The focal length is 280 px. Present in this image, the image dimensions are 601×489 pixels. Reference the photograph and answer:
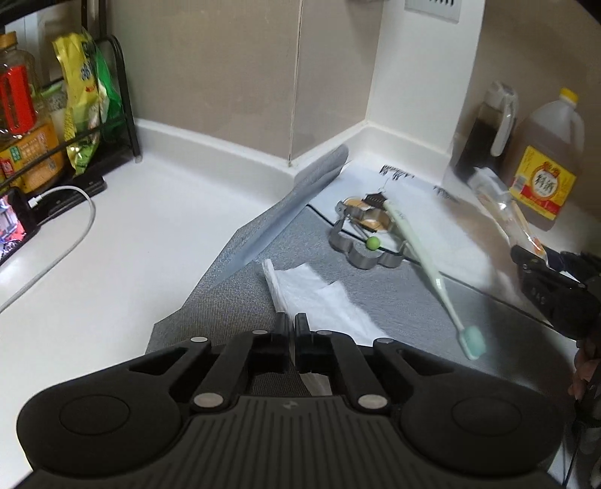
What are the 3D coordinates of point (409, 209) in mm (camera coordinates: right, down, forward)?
(149, -53, 337)

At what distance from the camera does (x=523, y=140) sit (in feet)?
1.043

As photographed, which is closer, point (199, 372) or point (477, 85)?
point (199, 372)

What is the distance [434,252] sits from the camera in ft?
0.932

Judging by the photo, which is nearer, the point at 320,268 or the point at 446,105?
the point at 320,268

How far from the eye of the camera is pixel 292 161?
11.47 inches

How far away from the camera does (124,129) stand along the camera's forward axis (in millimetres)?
361

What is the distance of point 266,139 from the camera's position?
0.286 metres

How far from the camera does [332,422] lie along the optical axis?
0.052 m

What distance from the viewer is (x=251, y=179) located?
1.035 feet

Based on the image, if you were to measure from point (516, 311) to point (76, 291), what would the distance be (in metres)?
0.461

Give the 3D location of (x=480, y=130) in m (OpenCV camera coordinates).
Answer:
(0.318, -0.204, 0.366)

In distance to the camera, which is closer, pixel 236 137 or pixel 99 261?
pixel 99 261

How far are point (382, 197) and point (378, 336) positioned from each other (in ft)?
0.666

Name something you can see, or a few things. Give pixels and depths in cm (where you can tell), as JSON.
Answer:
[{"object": "white tissue", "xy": [319, 296], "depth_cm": 22.6}, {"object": "pale green toothbrush", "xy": [424, 263], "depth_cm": 24.9}, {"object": "metal flower-shaped cutter", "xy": [360, 252], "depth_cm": 26.2}, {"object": "grey mat", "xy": [394, 301], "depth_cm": 23.6}, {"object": "white cable", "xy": [75, 244]}, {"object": "wrapper", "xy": [499, 203], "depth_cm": 24.9}]

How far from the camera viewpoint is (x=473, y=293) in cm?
24.2

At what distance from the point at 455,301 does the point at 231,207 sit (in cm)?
26.5

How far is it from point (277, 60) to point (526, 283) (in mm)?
313
